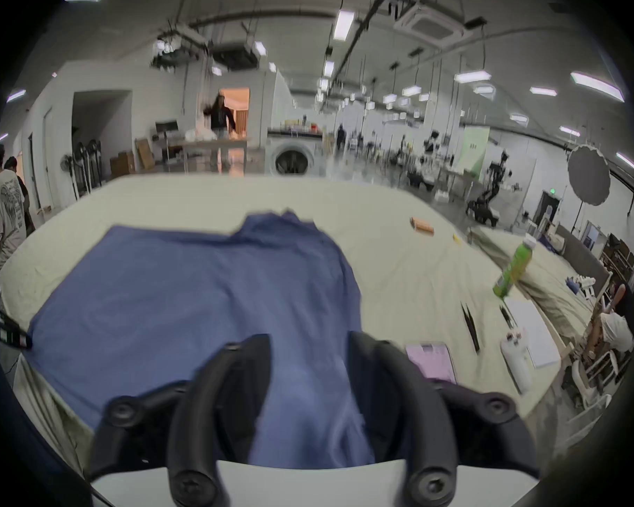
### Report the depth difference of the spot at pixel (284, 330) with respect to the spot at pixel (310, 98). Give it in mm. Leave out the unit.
-5619

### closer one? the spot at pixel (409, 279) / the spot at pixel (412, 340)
spot at pixel (412, 340)

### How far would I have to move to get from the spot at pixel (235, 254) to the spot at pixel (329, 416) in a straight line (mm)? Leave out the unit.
322

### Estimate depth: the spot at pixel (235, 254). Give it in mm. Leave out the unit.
374

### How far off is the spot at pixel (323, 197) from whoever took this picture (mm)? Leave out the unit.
760

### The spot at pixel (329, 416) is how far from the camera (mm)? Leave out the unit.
172

